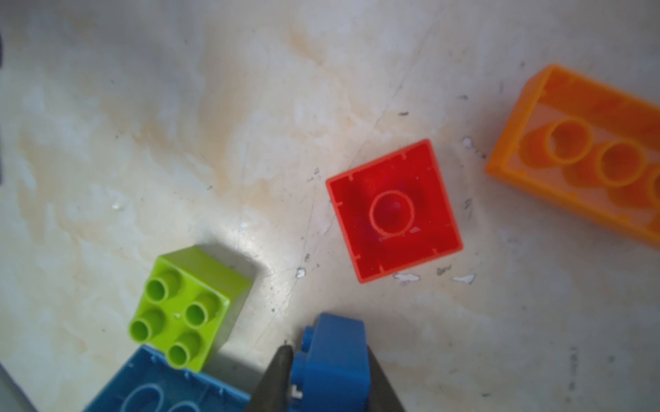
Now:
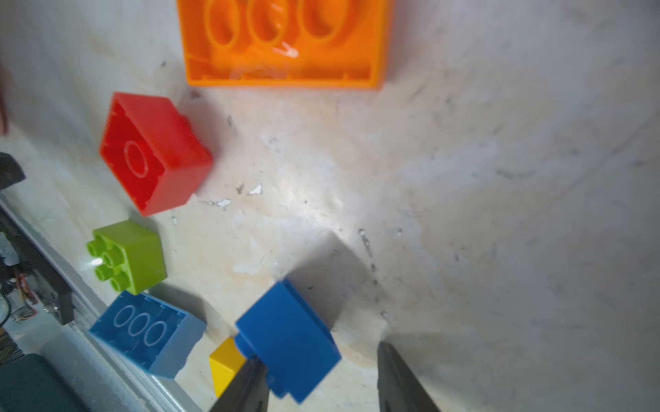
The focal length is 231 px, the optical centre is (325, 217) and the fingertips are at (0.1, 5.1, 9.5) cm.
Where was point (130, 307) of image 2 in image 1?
[156, 388]
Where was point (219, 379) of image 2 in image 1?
out of view
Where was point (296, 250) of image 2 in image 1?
[486, 352]
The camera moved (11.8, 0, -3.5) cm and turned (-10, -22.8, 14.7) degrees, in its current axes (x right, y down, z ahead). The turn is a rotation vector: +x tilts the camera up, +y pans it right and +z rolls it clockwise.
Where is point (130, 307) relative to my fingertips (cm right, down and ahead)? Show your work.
Same point in image 1: (156, 388)
Lens distortion: small
Corrected for the turn = (156, 388) rotated by (10, 22.8, -14.7) degrees = (310, 332)
Parallax in x = 310 - 130 = 180 px
Pixels from centre = 310 - 325 = -15 px
Depth = (focal length * move right - pixels from centre * move ahead) / parallax = (231 * 11.8 - (-15) * (-3.5)) / 180 = (2725.8 - 52.5) / 180 = 2673.3 / 180 = 14.9 cm
Right of the camera: about -12.6 cm
Down from the camera: about 5.3 cm
Offset = (right, down, depth) - fingertips = (-12.6, 5.3, 14.9) - (0.1, 5.1, 9.5) = (-12.7, 0.2, 5.4) cm
Between the fingers? no
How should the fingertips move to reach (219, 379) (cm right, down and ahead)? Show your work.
Same point in image 1: out of view, so can't triangulate
Estimated depth: about 13.5 cm
Right of the camera: about -6.2 cm
Down from the camera: about 8.8 cm
Offset = (right, down, depth) - fingertips = (-6.2, 8.8, 13.5) - (0.1, 5.1, 9.5) = (-6.3, 3.7, 4.0) cm
Between the fingers? no
